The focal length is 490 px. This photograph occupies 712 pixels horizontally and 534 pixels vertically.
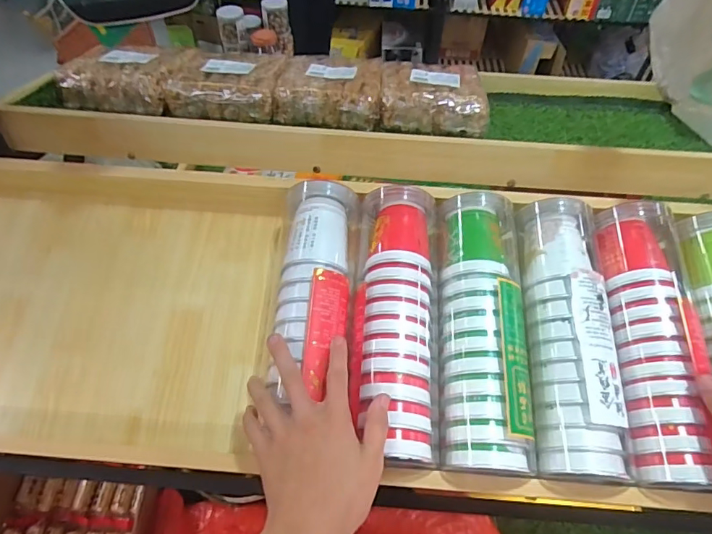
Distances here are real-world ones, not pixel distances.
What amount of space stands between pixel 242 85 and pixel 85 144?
24.1 centimetres

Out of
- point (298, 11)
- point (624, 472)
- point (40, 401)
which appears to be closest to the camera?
point (624, 472)

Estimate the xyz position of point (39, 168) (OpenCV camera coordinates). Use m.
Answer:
(-0.388, -0.120, 0.596)

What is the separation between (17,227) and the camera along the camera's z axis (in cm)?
60.2

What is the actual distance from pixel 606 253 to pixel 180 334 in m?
0.48

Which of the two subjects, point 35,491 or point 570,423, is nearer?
point 570,423

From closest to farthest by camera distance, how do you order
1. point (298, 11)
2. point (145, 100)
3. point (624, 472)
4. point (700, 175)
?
point (624, 472) → point (700, 175) → point (145, 100) → point (298, 11)

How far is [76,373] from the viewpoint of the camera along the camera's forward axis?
0.53m

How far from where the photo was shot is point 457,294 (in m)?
0.50

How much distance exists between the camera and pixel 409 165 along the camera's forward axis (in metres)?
0.65

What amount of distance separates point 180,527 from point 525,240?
58.0cm

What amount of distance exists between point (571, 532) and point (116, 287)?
0.78m

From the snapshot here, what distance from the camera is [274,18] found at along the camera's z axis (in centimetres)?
182.2

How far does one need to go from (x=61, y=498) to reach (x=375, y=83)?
0.81m

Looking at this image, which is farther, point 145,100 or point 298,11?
point 298,11

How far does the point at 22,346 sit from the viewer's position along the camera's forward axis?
536mm

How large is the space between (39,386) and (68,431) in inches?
2.69

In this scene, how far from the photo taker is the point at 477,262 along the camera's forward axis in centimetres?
51.0

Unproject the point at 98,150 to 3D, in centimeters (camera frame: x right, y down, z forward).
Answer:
(-37.0, -16.7, 69.7)

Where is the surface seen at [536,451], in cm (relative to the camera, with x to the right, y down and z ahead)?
(16.3, 16.6, 43.9)

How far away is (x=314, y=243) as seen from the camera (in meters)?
0.52

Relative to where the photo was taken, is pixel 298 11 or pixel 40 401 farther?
pixel 298 11

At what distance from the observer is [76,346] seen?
1.772 ft
